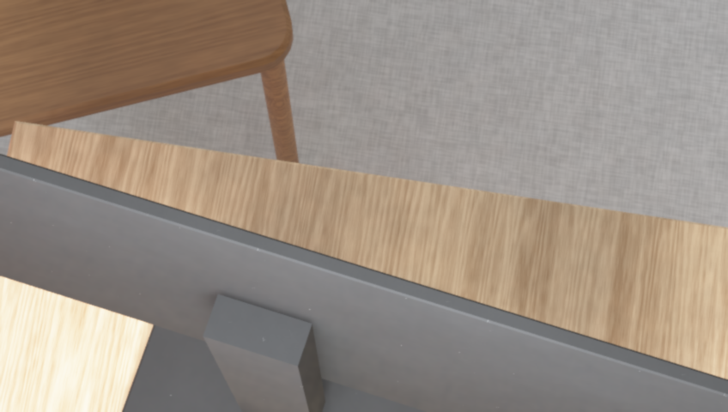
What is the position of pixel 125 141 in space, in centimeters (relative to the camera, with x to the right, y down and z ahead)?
(-18.1, -4.9, 117.9)

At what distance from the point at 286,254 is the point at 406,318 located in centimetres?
7.8

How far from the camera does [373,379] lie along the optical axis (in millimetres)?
972

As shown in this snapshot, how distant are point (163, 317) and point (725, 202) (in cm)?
122.2

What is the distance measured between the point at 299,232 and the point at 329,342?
267mm

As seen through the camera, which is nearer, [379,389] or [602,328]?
[379,389]

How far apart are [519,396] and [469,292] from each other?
278 mm

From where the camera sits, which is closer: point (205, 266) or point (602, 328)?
point (205, 266)

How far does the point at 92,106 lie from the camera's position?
161.2 cm

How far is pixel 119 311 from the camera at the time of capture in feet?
3.381

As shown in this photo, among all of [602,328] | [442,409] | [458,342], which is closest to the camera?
[458,342]

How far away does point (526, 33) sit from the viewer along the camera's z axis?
2.124 meters

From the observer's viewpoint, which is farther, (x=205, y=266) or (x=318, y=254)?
(x=205, y=266)

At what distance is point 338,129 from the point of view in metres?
2.085

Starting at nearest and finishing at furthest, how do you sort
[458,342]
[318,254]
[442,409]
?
[318,254] < [458,342] < [442,409]

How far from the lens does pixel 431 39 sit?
2.122 metres

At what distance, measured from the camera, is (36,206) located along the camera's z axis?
79.8 centimetres

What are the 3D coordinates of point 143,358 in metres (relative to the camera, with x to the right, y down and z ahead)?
(-0.160, 0.110, 1.122)

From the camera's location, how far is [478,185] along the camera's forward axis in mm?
2062

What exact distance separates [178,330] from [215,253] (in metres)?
0.269

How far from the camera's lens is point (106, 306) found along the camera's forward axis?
1.031 m

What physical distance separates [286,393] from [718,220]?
1210 millimetres

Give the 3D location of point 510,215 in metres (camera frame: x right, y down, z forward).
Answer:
(0.110, 0.007, 1.162)
